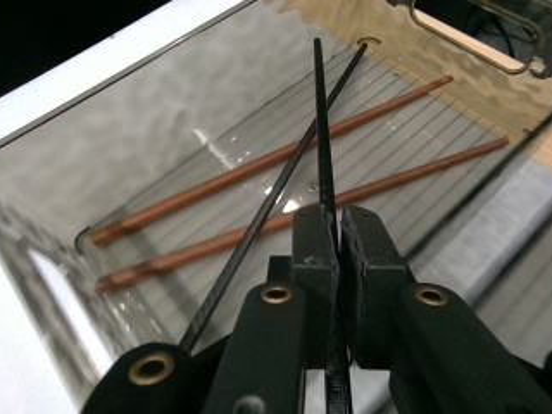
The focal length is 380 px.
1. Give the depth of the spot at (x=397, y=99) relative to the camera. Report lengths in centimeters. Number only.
24.8
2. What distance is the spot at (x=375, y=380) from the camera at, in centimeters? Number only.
16.4
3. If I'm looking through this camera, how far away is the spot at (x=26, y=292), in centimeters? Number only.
13.3
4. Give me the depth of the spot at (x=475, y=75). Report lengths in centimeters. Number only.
23.5
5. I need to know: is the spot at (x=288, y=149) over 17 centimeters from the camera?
yes
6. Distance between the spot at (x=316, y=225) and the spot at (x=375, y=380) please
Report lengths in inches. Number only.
4.3
